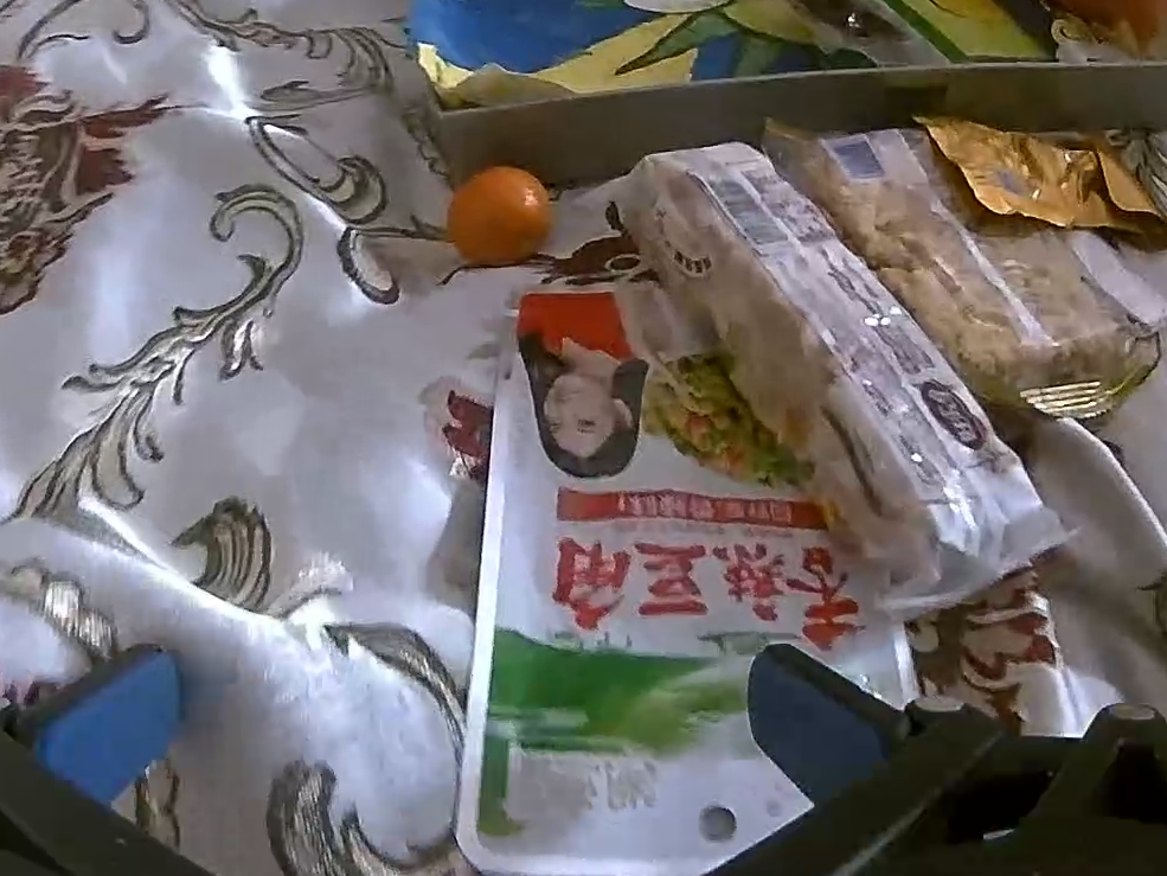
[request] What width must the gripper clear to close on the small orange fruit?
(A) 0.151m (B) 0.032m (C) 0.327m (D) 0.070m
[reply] (B) 0.032m
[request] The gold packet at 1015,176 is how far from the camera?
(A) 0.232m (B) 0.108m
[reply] (A) 0.232m
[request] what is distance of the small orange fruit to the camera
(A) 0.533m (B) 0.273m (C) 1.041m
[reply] (B) 0.273m
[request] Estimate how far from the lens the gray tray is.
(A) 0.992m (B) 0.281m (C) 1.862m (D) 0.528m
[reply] (B) 0.281m
